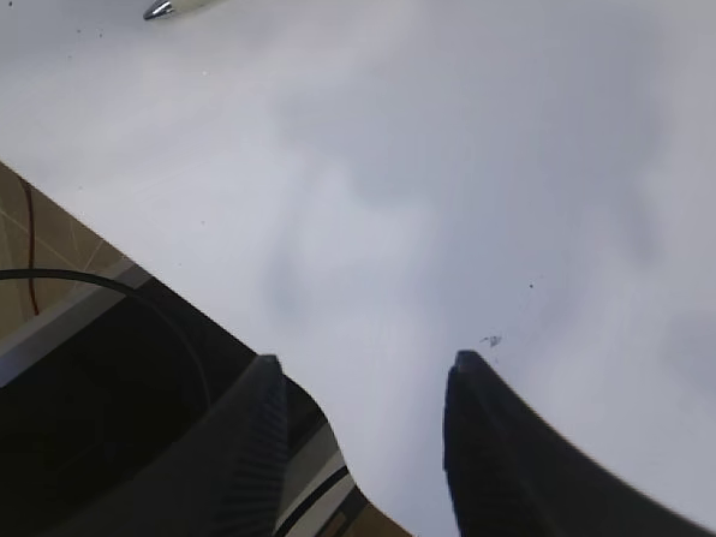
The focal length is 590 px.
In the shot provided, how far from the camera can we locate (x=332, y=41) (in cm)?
26.6

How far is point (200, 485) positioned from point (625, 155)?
0.753 feet

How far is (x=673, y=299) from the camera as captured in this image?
249 mm

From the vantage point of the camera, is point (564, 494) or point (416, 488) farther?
point (416, 488)

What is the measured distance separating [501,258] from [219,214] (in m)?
0.134

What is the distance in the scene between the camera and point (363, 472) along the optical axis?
28.3 cm

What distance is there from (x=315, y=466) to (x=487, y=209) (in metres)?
0.588

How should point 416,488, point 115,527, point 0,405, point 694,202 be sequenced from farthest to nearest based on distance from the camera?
point 0,405, point 416,488, point 694,202, point 115,527

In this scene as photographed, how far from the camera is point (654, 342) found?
25.2 centimetres

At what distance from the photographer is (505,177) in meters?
0.257

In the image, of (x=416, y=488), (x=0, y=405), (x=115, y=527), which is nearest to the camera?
(x=115, y=527)

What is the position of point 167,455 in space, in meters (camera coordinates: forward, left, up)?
(0.083, 0.026, -0.026)

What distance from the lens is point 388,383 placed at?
27.7 centimetres

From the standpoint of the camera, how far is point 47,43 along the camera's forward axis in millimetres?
293

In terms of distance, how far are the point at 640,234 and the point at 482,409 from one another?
18.9 centimetres

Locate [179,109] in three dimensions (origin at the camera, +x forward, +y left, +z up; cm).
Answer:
(28.3, 8.6, 7.6)

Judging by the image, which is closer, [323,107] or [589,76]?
[589,76]

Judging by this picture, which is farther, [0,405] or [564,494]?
[0,405]

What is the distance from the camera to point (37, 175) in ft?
0.983

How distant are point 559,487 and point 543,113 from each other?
0.685ft

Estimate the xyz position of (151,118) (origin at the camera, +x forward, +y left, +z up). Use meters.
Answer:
(0.286, 0.100, 0.073)

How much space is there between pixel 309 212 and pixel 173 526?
217mm

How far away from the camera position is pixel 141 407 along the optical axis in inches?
20.56
